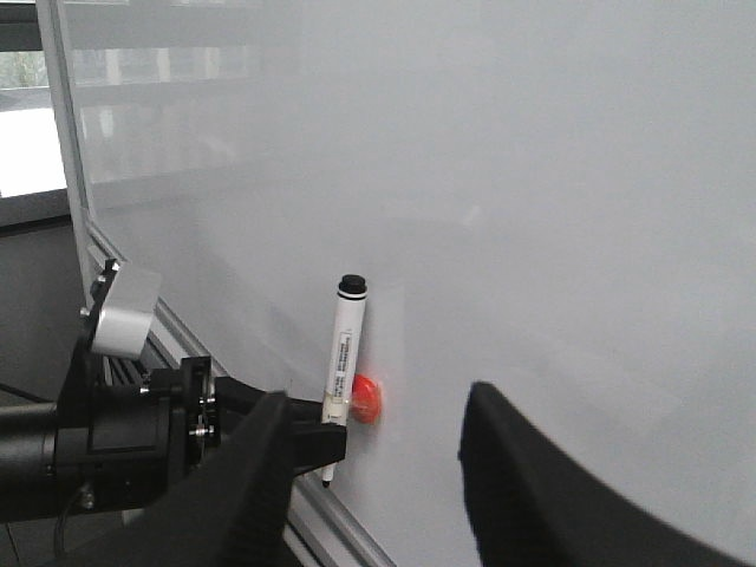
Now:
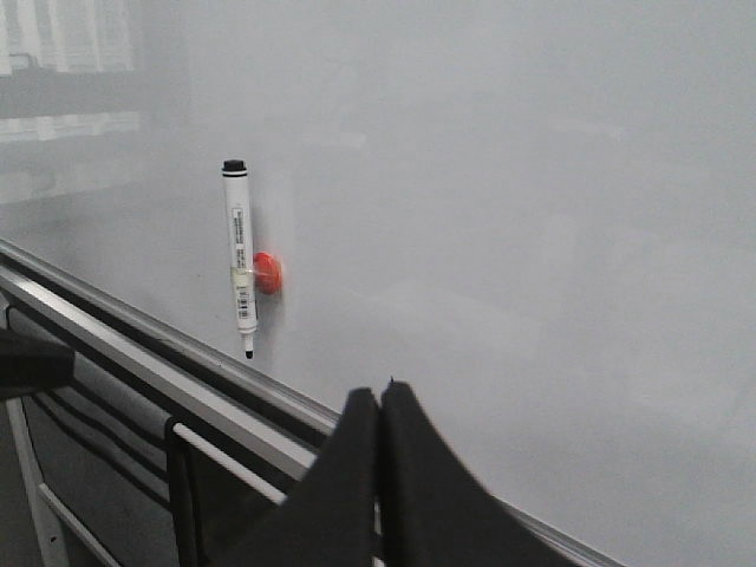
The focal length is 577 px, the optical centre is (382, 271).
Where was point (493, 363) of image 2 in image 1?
out of view
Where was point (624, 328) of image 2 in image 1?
out of view
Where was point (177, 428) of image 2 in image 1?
hidden
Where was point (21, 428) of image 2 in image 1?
hidden
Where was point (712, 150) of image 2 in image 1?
out of view
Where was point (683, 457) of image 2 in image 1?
out of view
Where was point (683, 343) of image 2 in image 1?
out of view
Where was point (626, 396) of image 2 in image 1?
out of view
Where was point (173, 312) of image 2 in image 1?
hidden
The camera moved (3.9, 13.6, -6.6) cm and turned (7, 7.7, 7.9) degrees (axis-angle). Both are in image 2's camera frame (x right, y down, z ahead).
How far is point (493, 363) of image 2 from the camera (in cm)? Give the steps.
Same point in image 1: out of view, so can't triangulate
Depth by eye: about 29.7 cm
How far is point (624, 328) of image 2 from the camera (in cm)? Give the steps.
Same point in image 1: out of view, so can't triangulate
Depth by eye: about 25.0 cm
